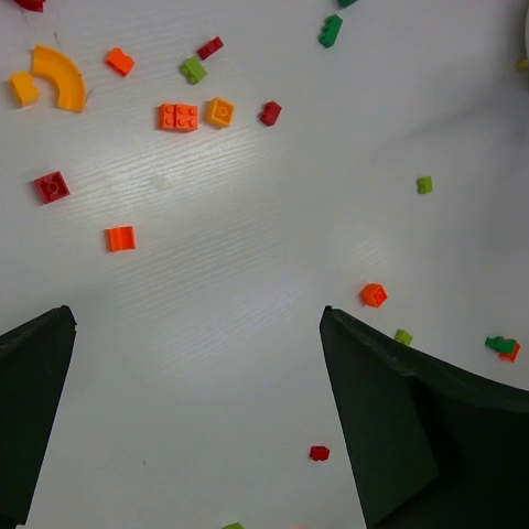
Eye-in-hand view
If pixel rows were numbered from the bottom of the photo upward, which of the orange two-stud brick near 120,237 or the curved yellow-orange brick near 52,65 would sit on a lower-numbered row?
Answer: The orange two-stud brick
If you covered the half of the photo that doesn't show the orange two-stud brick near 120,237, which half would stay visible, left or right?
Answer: Left
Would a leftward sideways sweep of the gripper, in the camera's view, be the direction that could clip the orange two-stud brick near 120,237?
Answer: Yes
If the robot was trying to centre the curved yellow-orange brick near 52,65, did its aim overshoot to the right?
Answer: Yes
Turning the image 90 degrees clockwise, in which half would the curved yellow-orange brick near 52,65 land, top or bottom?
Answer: Top
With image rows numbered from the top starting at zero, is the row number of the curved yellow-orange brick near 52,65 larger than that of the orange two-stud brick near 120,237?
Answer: No
